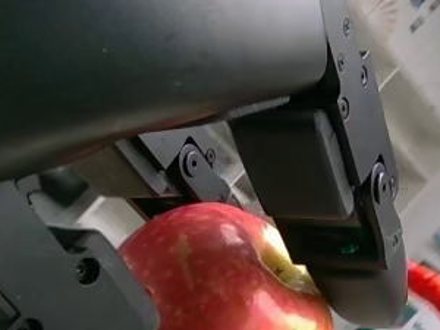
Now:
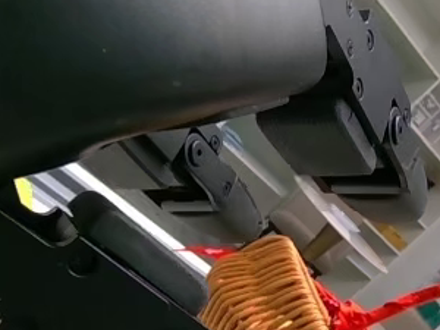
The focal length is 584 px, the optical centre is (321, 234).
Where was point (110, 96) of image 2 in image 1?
on the gripper
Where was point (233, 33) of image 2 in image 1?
on the gripper
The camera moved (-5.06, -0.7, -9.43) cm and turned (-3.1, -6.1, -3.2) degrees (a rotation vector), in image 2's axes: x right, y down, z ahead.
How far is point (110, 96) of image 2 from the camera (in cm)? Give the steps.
Match in image 1: it moves with the camera, so can't triangulate
Estimated depth: about 6.7 cm
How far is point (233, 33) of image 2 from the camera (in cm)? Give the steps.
Match in image 1: it moves with the camera, so can't triangulate
Estimated depth: about 8.0 cm
